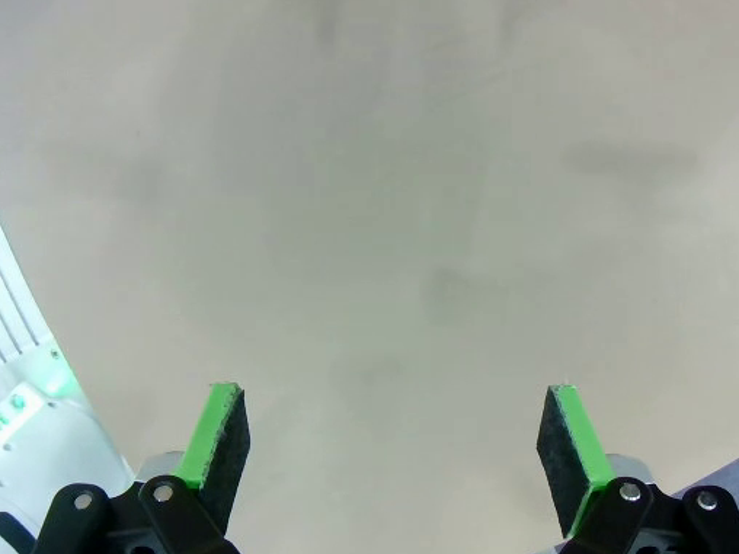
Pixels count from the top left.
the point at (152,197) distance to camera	29 cm.
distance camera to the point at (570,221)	30 cm.
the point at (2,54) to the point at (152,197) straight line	15 cm.
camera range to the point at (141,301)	31 cm.
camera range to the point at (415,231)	30 cm.
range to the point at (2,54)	26 cm.
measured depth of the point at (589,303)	32 cm.
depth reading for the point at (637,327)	32 cm.
